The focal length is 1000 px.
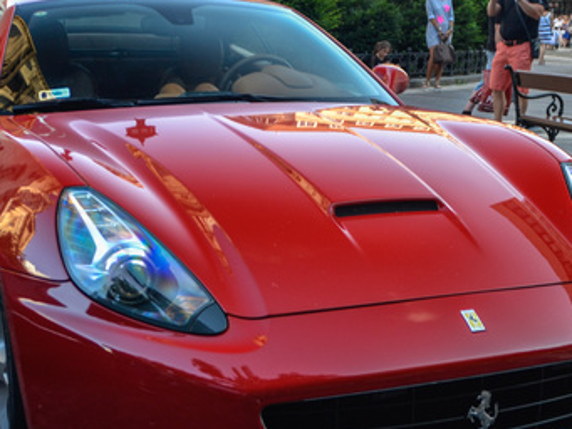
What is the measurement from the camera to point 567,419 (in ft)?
8.23

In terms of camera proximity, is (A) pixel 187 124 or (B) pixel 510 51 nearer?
(A) pixel 187 124

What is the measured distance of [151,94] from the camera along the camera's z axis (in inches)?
143

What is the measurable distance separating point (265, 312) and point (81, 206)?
62 cm

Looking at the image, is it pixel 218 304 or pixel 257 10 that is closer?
pixel 218 304

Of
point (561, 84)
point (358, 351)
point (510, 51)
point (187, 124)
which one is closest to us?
point (358, 351)

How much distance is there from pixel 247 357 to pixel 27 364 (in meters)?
0.63

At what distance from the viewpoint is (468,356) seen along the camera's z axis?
7.51 ft

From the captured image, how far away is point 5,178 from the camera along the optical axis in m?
2.94

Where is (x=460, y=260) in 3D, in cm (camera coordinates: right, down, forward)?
(45, 12, 257)

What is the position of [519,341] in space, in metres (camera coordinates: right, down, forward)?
(0.56, 0.30, 2.37)

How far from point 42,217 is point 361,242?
84 centimetres

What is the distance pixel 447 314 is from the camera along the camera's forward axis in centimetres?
239

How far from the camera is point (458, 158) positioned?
3088 mm

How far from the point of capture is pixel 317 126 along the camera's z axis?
326 cm

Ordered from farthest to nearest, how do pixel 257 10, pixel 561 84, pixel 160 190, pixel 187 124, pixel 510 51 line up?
pixel 510 51
pixel 561 84
pixel 257 10
pixel 187 124
pixel 160 190

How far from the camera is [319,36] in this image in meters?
4.25

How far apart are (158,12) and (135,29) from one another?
16cm

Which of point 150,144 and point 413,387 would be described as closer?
point 413,387

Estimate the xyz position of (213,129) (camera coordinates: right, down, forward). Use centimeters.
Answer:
(-23, -27, 315)

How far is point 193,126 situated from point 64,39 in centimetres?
86

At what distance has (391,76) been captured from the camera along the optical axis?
436 cm

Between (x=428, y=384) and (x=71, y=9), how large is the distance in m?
2.37
